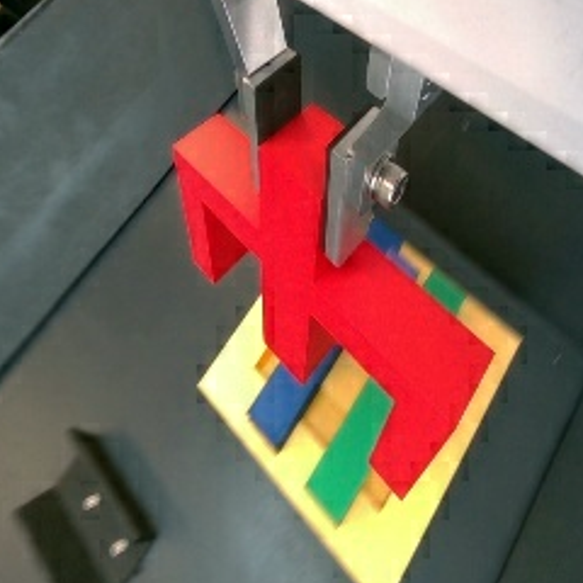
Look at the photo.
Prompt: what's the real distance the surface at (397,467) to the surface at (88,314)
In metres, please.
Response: Just about 0.453 m.

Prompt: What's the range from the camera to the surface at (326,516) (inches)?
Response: 13.4 in, roughly.

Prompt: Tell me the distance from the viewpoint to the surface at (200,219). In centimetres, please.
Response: Depth: 19.5 cm.

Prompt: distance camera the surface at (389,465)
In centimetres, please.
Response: Estimated at 16.5 cm.

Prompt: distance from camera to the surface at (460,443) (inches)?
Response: Its depth is about 13.7 in.

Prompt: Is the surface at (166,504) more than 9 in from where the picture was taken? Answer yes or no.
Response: Yes.

